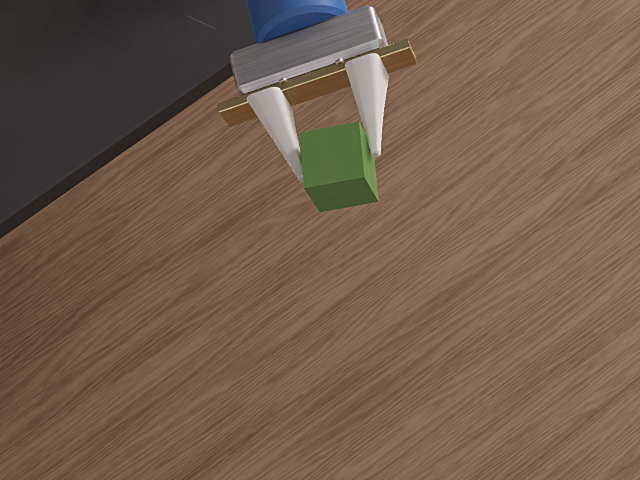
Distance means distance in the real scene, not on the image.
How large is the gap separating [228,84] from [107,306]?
31.3 cm

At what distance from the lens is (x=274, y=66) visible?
100.9 centimetres

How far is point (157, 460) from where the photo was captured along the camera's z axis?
6.711 feet

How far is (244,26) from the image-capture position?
129.4 cm

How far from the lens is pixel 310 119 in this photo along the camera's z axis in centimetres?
216.2

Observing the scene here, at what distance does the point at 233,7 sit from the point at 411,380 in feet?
2.820

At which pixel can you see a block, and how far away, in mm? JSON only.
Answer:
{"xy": [338, 167], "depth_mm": 971}

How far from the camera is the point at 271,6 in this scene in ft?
3.317

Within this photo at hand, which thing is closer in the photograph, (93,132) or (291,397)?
(93,132)

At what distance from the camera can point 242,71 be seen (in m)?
1.013

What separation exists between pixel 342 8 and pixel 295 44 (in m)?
0.035

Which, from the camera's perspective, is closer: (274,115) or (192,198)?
(274,115)

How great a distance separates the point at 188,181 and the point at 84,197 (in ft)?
0.414

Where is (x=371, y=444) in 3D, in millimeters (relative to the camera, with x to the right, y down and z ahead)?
(59, 236, 2050)

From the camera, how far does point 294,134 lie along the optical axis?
3.290 feet

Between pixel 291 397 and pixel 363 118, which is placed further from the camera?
pixel 291 397

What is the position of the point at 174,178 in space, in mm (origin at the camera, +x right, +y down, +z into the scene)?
(-175, -74, 2141)

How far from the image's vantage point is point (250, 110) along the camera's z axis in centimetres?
101.8
